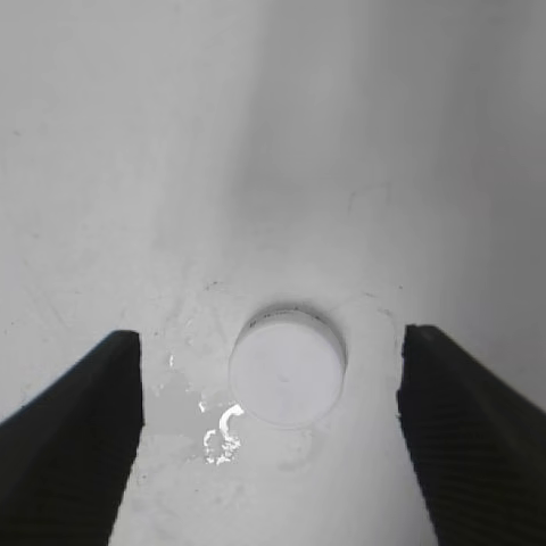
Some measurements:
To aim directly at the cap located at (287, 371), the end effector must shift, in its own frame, down.
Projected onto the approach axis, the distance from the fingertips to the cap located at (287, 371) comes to 1.9 inches.
